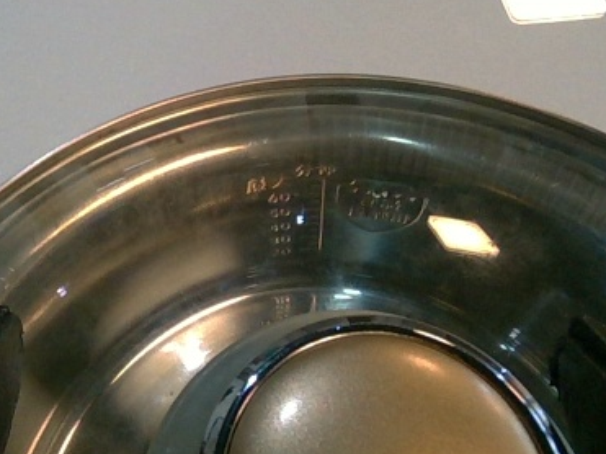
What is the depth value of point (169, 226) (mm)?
The camera is 192 mm from point (169, 226).
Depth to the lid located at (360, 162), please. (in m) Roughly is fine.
Close to 0.20 m.
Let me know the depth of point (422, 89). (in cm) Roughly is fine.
About 20 cm.
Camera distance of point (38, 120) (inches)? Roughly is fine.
Estimated at 15 in.
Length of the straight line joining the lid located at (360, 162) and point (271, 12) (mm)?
Around 268 mm, point to point.
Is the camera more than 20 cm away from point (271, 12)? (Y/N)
Y
